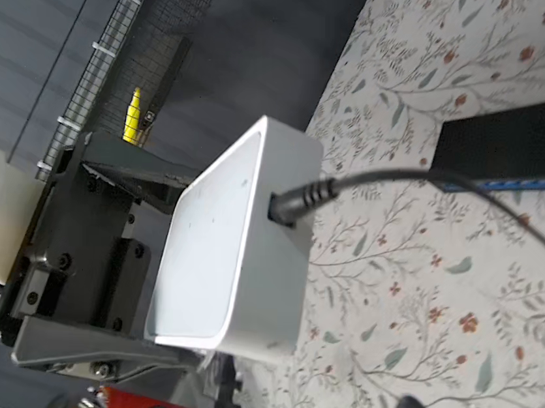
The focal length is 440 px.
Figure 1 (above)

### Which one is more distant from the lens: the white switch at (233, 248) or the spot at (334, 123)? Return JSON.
{"value": "spot at (334, 123)"}

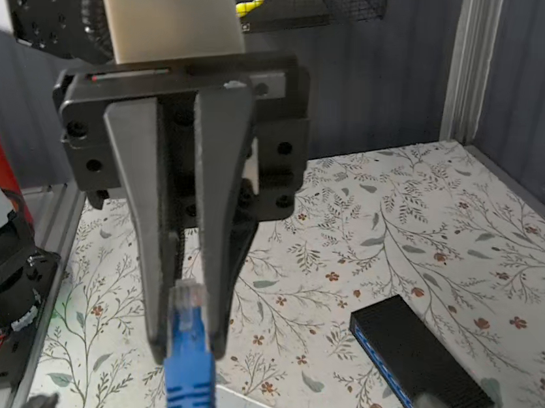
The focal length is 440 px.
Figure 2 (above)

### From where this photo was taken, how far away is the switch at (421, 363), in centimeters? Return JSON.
{"value_cm": 47.4}

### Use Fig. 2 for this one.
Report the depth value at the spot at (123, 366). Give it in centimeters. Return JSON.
{"value_cm": 50.5}

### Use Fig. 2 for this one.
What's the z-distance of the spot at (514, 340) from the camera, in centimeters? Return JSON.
{"value_cm": 52.4}

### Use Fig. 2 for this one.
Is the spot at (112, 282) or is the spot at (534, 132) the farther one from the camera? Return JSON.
{"value": "spot at (534, 132)"}

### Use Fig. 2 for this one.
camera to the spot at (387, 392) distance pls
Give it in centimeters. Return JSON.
{"value_cm": 47.9}

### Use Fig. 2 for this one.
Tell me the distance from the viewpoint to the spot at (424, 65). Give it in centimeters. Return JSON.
{"value_cm": 82.6}

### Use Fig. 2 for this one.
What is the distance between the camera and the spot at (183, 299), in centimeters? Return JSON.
{"value_cm": 12.7}

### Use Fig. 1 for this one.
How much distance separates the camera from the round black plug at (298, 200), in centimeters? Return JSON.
{"value_cm": 12.8}

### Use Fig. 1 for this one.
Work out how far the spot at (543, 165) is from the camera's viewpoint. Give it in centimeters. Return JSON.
{"value_cm": 36.5}

